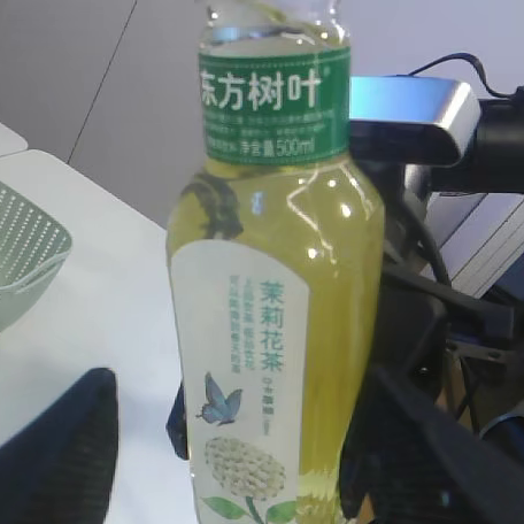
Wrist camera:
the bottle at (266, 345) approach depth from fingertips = 53 mm
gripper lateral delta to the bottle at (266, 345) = 8 mm to the right
